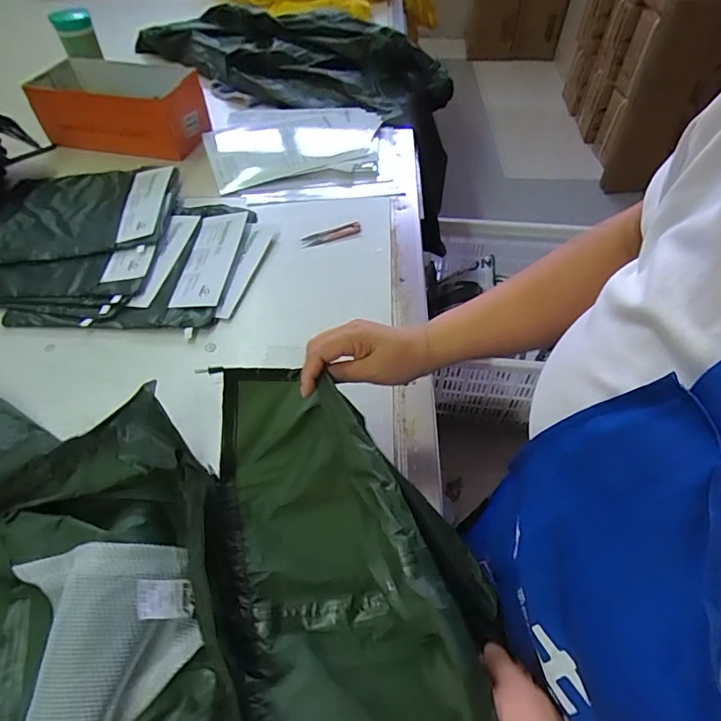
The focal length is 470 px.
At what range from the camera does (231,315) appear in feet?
2.19

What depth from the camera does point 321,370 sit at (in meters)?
0.42

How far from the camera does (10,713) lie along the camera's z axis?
0.39 metres

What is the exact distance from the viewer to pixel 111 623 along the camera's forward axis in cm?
38.1

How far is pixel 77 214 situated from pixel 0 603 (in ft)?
2.02

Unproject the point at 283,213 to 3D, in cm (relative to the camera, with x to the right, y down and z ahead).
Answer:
(-13.6, -25.9, 83.4)

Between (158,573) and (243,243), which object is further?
(243,243)

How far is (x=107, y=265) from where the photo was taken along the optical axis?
71.4 centimetres

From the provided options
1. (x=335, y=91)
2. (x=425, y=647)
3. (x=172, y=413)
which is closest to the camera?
(x=425, y=647)

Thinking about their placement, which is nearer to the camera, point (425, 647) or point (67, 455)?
point (425, 647)

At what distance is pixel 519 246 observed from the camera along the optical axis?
1.66 metres

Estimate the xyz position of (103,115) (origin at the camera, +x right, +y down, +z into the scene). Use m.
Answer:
(-0.476, -0.454, 0.876)

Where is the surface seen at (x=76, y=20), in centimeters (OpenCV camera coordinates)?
(-54.3, -65.0, 90.4)

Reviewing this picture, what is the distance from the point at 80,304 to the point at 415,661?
2.023ft

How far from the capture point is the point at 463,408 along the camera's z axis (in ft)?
4.77

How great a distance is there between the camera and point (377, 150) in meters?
0.97

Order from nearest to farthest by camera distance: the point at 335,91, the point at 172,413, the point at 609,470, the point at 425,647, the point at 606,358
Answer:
the point at 609,470 < the point at 606,358 < the point at 425,647 < the point at 172,413 < the point at 335,91

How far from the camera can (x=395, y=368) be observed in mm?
422

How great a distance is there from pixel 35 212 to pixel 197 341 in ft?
1.43

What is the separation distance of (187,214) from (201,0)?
4.554 ft

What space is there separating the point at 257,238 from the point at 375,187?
0.27m

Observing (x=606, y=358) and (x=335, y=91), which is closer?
(x=606, y=358)

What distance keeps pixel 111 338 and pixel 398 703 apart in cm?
54.7
